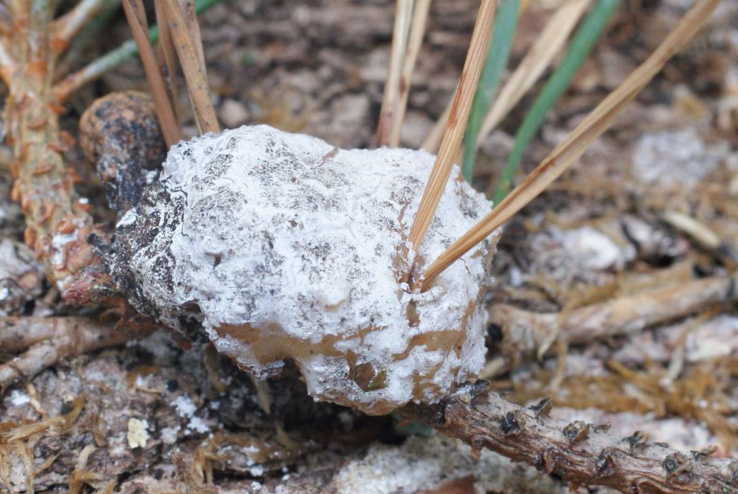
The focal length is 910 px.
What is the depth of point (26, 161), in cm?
8.0
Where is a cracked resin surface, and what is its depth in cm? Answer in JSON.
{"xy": [309, 264], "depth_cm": 6.5}
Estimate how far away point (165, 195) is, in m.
0.070
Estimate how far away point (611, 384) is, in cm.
8.9
